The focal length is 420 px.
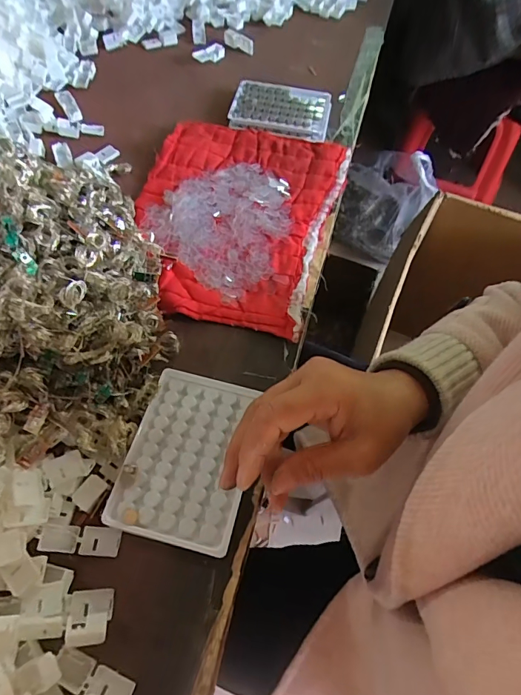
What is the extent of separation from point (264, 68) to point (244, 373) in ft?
1.896

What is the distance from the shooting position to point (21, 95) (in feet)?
1.836

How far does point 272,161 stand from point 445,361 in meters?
0.360

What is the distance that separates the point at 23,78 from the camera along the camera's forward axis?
57.7 cm

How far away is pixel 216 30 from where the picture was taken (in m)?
0.733

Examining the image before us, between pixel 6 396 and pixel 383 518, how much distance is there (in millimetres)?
313

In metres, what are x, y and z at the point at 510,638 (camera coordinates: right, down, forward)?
(0.113, 0.131, 0.186)

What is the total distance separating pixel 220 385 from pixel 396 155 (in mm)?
1272

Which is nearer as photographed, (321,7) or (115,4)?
(115,4)

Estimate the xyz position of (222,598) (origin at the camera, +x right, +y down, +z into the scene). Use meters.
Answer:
(-0.027, 0.181, 0.304)

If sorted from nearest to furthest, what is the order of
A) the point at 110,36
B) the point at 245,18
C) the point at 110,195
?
1. the point at 110,195
2. the point at 110,36
3. the point at 245,18

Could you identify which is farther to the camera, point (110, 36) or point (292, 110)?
point (110, 36)

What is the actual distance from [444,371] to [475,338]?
52 mm

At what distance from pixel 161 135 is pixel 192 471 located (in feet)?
1.388

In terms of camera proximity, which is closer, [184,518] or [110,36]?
[184,518]

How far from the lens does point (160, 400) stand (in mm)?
359

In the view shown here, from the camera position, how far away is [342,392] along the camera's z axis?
9.62 inches

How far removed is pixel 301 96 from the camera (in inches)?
23.26

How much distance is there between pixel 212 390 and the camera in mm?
366

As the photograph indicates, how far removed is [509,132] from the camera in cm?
111.6

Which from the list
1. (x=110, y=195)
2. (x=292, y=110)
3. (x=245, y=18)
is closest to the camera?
(x=110, y=195)

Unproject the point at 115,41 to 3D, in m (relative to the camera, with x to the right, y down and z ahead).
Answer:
(-0.226, -0.480, 0.666)

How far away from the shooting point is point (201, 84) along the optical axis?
2.150ft
